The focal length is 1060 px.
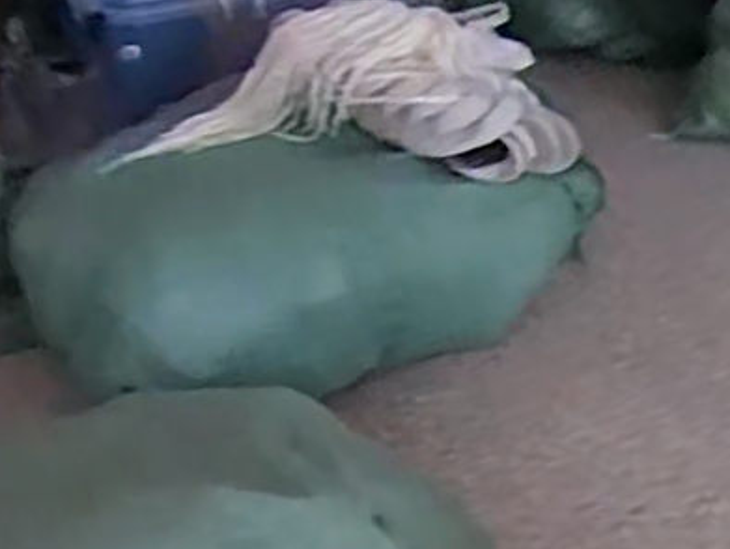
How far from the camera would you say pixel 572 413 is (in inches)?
56.10

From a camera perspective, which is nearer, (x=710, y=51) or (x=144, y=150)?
(x=144, y=150)

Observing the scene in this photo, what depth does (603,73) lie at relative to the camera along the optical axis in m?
2.03

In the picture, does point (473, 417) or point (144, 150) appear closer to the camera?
point (473, 417)

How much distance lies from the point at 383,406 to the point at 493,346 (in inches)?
7.49

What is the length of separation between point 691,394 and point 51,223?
3.111 feet

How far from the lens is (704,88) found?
193.3 centimetres

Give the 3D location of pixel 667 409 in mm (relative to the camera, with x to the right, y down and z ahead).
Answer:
(408, 183, 1417)

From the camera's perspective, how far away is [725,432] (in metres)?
1.38

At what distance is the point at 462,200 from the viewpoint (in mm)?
1414

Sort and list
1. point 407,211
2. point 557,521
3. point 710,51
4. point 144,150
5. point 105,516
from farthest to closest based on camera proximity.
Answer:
point 710,51 → point 144,150 → point 407,211 → point 557,521 → point 105,516

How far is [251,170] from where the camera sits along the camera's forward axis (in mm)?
1543

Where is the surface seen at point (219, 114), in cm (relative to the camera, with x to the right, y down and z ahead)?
(-21.1, -23.3, 155.5)

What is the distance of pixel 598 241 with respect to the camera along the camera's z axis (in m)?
1.70

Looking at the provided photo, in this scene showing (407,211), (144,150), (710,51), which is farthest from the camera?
(710,51)

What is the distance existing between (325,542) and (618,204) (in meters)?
1.16

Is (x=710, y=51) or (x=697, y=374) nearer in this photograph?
(x=697, y=374)

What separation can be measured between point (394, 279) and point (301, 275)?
14.8cm

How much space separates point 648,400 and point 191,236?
0.70m

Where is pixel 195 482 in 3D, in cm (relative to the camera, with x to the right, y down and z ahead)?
(-13.0, 16.0, 83.5)

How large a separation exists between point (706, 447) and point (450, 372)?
0.35 meters

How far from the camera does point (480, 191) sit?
142.6 centimetres

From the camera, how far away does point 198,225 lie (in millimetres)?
1594
